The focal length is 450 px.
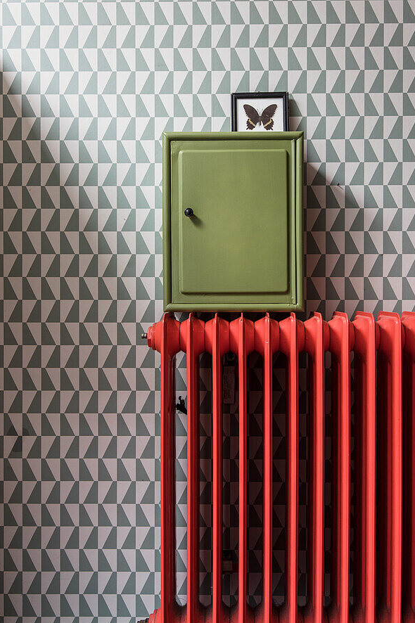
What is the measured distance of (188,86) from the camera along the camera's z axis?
1.09m

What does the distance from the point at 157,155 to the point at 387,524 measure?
3.20ft

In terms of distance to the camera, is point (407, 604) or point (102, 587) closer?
point (407, 604)

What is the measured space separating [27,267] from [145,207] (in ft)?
1.08

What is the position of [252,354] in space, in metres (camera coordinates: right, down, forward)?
(0.11, 0.11, 1.10)

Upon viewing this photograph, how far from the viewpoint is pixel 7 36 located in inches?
44.1

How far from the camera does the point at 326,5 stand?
1065 millimetres

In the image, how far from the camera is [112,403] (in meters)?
1.12

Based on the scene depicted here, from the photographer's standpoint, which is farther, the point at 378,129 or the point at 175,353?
the point at 378,129

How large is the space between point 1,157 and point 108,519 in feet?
3.03

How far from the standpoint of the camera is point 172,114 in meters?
1.09

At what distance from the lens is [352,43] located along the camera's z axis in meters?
1.07

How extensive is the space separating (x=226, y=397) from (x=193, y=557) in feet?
1.13

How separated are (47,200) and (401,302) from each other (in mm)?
904

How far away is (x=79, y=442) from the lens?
1.12 meters

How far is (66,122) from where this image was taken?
1.11 meters

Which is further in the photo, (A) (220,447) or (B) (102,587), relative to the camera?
(B) (102,587)

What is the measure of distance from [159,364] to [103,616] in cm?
62

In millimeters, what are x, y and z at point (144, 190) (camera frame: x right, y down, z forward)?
(-153, -294, 1106)

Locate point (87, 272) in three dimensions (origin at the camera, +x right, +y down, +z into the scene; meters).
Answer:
(-0.29, -0.10, 1.12)

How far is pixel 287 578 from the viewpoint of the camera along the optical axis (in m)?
1.07
